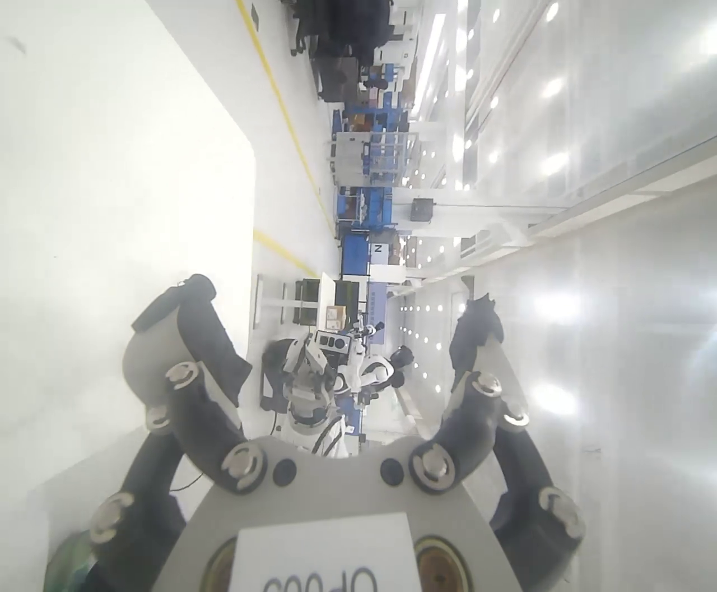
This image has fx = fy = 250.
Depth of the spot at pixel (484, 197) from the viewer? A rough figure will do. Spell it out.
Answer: Five hundred sixty-eight centimetres
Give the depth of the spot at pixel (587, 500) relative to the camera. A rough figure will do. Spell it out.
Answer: Three hundred fifty-two centimetres
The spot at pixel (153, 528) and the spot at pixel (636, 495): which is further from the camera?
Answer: The spot at pixel (636, 495)
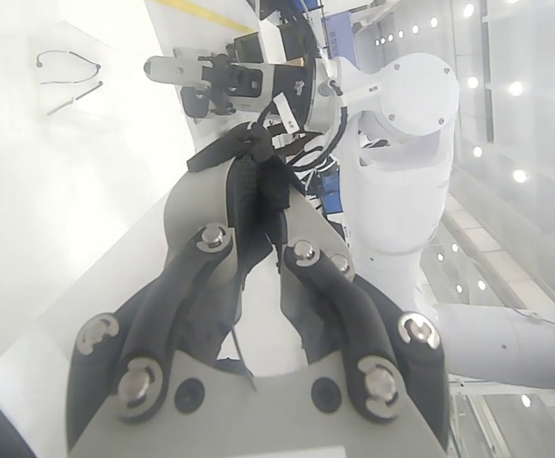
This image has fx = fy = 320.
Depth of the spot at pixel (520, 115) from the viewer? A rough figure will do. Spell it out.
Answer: Four hundred eighty-seven centimetres
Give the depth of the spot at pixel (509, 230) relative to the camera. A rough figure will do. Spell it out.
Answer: Five hundred sixty-six centimetres
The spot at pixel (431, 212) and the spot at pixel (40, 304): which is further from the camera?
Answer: The spot at pixel (431, 212)
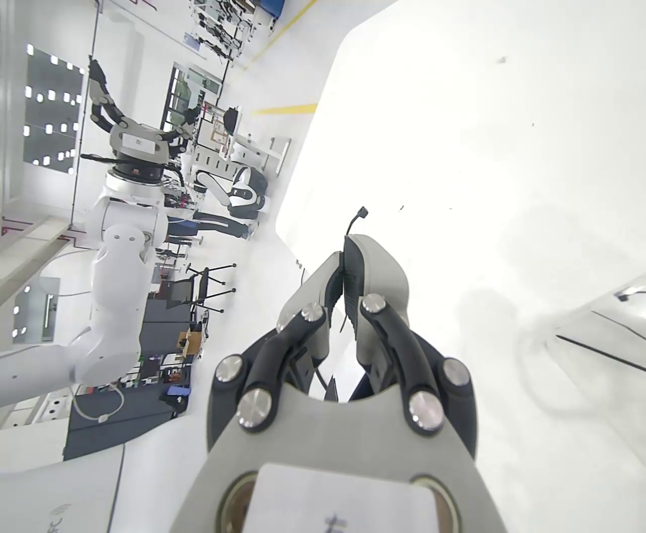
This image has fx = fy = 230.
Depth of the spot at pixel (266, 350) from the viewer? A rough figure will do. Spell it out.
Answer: Seven centimetres
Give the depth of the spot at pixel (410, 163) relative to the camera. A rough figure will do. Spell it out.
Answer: Thirty-five centimetres
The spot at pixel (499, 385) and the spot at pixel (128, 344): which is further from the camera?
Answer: The spot at pixel (128, 344)
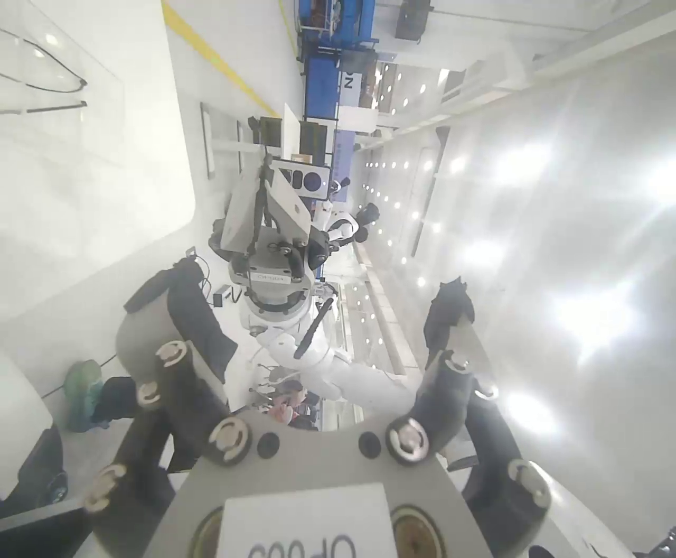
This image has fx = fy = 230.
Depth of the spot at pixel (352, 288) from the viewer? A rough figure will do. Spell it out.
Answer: Six hundred eighty-nine centimetres
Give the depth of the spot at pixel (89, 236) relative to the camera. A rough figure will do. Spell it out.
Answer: Twenty-seven centimetres
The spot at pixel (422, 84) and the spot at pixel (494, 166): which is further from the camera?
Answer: The spot at pixel (422, 84)
